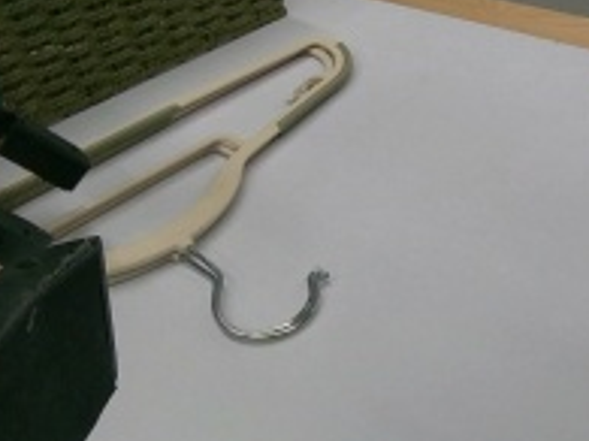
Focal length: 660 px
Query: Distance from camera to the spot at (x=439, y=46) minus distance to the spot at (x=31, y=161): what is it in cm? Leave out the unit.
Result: 14.5
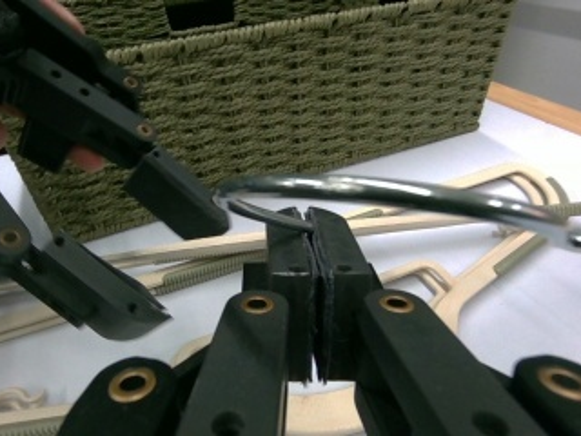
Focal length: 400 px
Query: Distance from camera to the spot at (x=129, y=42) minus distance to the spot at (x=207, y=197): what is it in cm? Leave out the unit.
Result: 28.5
